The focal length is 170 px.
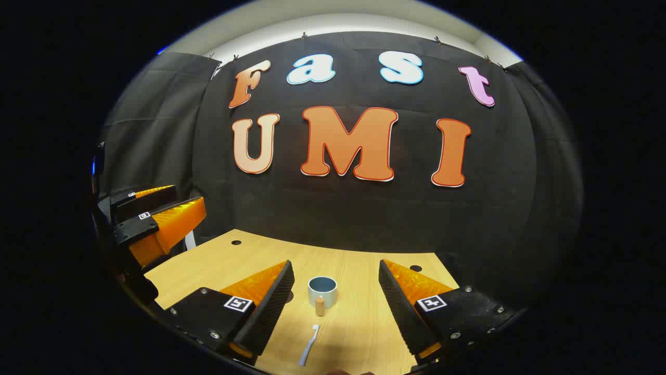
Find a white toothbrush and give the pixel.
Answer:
(309, 345)

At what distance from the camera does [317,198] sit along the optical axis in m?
0.655

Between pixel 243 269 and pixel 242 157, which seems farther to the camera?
pixel 242 157

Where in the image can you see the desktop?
(364, 323)

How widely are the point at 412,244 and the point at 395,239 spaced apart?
85 mm

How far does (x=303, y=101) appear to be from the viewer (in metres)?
0.574

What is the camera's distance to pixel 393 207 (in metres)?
0.606

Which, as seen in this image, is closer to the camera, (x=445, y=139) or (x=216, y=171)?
(x=445, y=139)

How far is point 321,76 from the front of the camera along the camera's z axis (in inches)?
21.30

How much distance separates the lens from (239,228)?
2.566 ft

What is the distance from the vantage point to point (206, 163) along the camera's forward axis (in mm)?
655

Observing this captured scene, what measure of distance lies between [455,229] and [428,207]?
0.640 ft

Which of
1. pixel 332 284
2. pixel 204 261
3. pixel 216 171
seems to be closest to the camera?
pixel 332 284

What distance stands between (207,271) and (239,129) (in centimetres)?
70.9

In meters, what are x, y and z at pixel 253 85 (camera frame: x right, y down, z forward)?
(-0.403, -0.603, 0.600)

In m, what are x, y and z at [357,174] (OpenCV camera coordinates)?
(0.083, -0.073, 0.590)

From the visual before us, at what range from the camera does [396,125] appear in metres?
0.529

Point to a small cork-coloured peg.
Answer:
(319, 305)

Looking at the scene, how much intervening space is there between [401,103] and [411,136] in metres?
0.154

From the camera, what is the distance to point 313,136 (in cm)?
58.8
